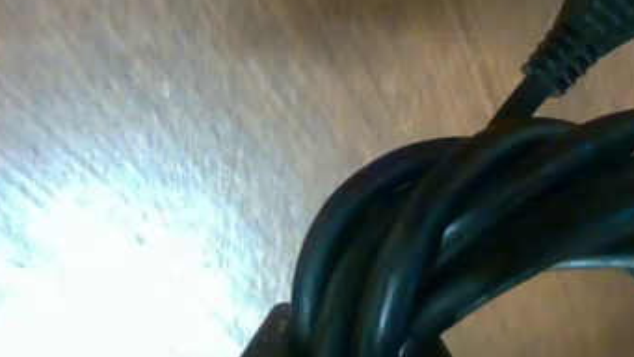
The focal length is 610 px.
(1) is point [625, 194] nearer to camera compared to point [43, 274]
Solution: Yes
(2) How far into the scene is point [558, 346], counting from the camera? No need to be exact.
Solution: Around 23 cm.
(3) whats closer to the camera point [324, 356] or point [251, 218]
Solution: Point [324, 356], it seems.
(4) camera to point [224, 71] distance pls
No need to be exact.
Solution: Looks like 13 cm.
(5) Give the 3D distance separating point [224, 71] and point [43, 274]. No need to be exact.
Solution: About 6 cm, straight-line.
(6) How far does point [233, 41] lie from the point of view of this shot? No need to be exact.
Solution: Point [233, 41] sits about 13 cm away.
(7) Between point [251, 218] and point [558, 346], how far is it? No need to be exact.
Solution: It comes to 14 cm.
